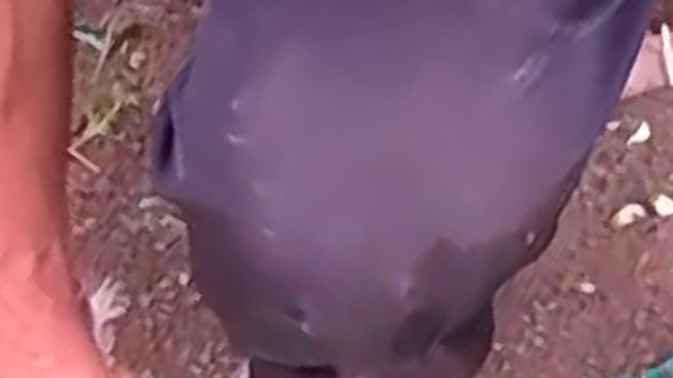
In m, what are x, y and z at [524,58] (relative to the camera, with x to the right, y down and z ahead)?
(0.045, -0.031, 0.280)

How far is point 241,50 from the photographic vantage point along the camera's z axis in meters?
0.285

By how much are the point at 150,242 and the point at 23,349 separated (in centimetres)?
25.3

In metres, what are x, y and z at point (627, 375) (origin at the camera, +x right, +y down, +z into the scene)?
(0.184, 0.118, 0.731)

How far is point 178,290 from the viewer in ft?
2.468

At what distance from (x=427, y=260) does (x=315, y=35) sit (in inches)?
2.35

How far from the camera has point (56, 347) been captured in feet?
1.707

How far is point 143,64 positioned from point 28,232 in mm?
343

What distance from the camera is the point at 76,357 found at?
52.7 centimetres

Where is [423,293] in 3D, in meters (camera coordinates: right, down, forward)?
(0.021, 0.026, 0.284)

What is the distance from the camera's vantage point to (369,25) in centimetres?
27.5

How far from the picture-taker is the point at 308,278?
281 mm

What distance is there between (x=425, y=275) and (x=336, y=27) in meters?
0.063

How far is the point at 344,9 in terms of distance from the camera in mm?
276

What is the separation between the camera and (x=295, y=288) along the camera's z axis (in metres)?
0.286

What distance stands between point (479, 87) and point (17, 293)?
291mm

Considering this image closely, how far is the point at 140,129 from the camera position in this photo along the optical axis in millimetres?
793

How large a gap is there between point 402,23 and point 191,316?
1.637ft
